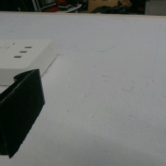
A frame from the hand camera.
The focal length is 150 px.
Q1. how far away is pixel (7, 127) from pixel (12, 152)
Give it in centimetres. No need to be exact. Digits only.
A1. 1

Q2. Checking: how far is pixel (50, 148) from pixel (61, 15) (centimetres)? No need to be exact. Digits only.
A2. 43

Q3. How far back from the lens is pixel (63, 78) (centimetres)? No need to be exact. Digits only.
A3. 22

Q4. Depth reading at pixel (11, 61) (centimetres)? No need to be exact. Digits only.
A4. 22

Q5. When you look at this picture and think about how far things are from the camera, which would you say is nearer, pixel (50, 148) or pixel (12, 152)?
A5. pixel (12, 152)

